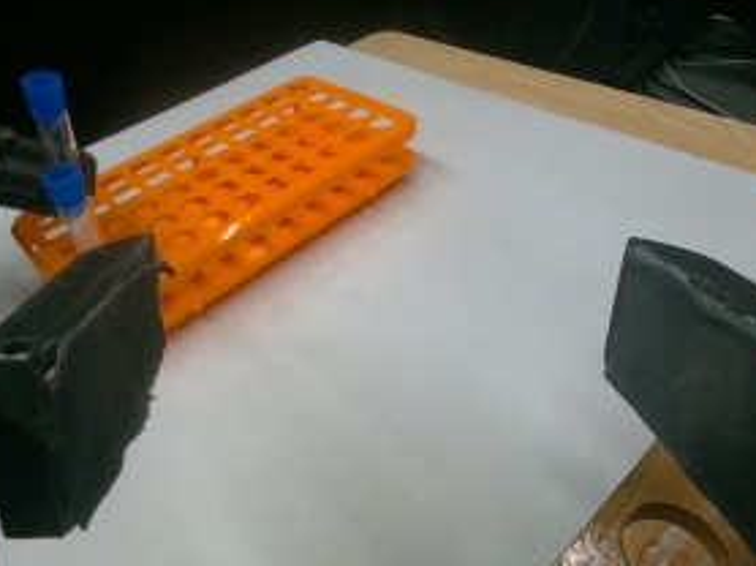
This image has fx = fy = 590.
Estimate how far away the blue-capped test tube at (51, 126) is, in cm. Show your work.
Physical size ≈ 3.8 cm
Endpoints: (38, 72), (61, 162)
Size in pixels = √((61 − 38)² + (162 − 72)²) = 93 px
Depth = focal length × physical size ÷ size in pixels = 590 × 3.8 ÷ 93 = 24.1 cm
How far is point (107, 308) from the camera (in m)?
0.076
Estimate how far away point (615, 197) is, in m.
0.372
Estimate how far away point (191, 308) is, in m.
0.325
